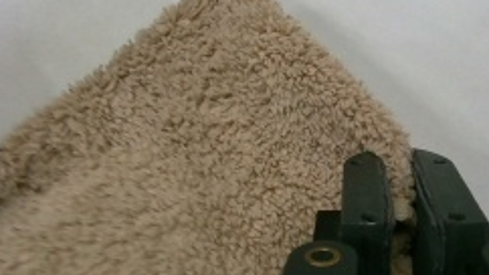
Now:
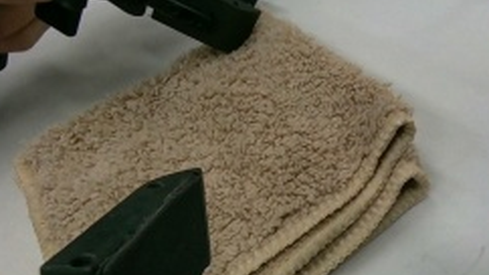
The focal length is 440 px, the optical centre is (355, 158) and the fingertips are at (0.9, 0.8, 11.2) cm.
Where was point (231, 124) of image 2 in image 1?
[210, 167]
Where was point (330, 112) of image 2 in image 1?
[333, 158]
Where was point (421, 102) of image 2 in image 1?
[456, 138]
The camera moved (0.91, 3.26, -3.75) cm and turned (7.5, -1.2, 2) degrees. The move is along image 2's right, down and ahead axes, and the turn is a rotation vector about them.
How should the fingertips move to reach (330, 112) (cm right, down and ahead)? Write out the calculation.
In image 1: (333, 158)
Lens distortion: small
Corrected for the turn = (333, 158) rotated by (-7.5, 1.2, -2) degrees = (343, 217)
Shift in y = 217 - 112 = 105 px
Pixels from centre = 217 - 158 = 59 px
Depth = (focal length * move down - pixels from centre * move ahead) / shift = (440 * 3.26 - 59 * (-3.75)) / 105 = (1434.4 - (-221.25)) / 105 = 1655.65 / 105 = 15.8 cm
Right of the camera = (x - centre x) * depth / focal length = (330 - 355) * 15.8 / 440 = -0.9 cm
Down from the camera = (y - centre y) * depth / focal length = (112 - 158) * 15.8 / 440 = -1.7 cm
From the fingertips = (right, down, depth) - fingertips = (-0.9, -1.7, 15.8) - (0.9, 0.8, 11.2) = (-1.8, -2.5, 4.6) cm
Is that point where the fingertips would close? no
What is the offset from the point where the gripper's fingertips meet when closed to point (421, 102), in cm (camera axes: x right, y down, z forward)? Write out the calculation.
In image 1: (456, 138)
Lens distortion: small
Corrected for the turn = (456, 138) rotated by (-7.5, 1.2, -2) degrees = (466, 192)
Shift in y = 192 - 102 = 90 px
Pixels from centre = 192 - 158 = 34 px
Depth = (focal length * move down - pixels from centre * move ahead) / shift = (440 * 3.26 - 34 * (-3.75)) / 90 = (1434.4 - (-127.5)) / 90 = 1561.9 / 90 = 17.4 cm
Right of the camera = (x - centre x) * depth / focal length = (421 - 355) * 17.4 / 440 = 2.6 cm
Down from the camera = (y - centre y) * depth / focal length = (102 - 158) * 17.4 / 440 = -2.2 cm
From the fingertips = (right, down, depth) - fingertips = (2.6, -2.2, 17.4) - (0.9, 0.8, 11.2) = (1.7, -3.0, 6.2) cm
Is that point where the fingertips would close? no
